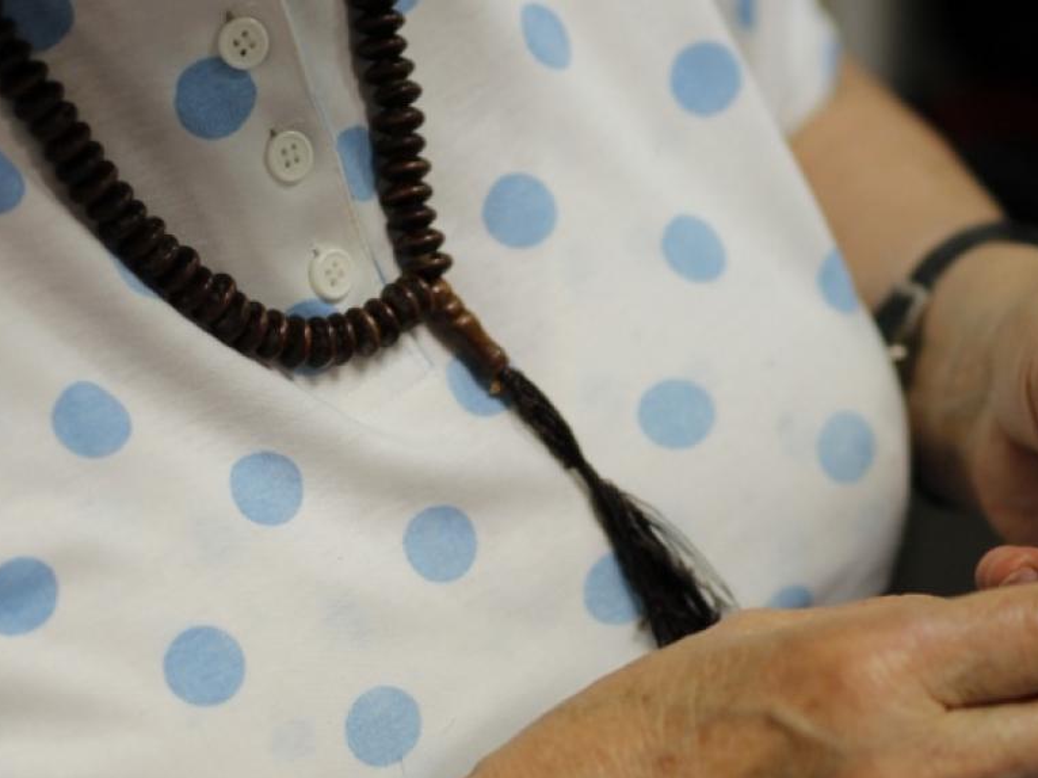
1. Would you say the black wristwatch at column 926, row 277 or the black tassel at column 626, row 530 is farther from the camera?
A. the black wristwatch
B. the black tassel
A.
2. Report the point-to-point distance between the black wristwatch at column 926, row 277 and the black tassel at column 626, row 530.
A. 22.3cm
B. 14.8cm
B.
